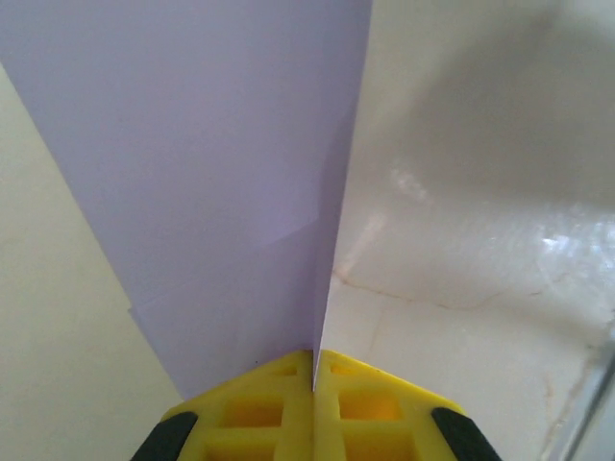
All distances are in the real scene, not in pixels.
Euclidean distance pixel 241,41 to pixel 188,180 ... 4.0 cm.
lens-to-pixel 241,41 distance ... 10.0 cm.
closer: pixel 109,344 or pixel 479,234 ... Pixel 109,344.
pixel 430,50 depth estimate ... 12.5 cm.
